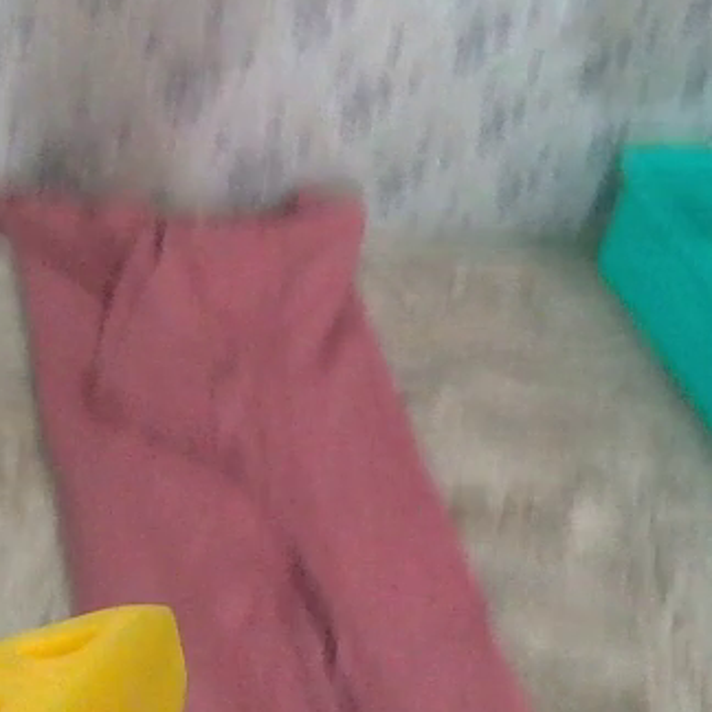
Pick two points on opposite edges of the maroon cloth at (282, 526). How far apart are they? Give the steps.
Actual size ≈ 19.4 cm
Edge pixels: (76, 594), (429, 479)
Size in pixels = √((429 − 76)² + (594 − 479)²) = 371 px
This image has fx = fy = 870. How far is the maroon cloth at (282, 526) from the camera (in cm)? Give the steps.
Depth = focal length × actual size / size in pixels = 870 × 19.4 / 371 = 45.5 cm
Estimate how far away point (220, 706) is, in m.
0.367
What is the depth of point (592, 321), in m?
0.666
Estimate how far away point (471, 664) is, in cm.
43.8
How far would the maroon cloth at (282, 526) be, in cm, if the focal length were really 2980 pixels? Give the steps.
Depth = focal length × actual size / size in pixels = 2980 × 19.4 / 371 = 155.8 cm
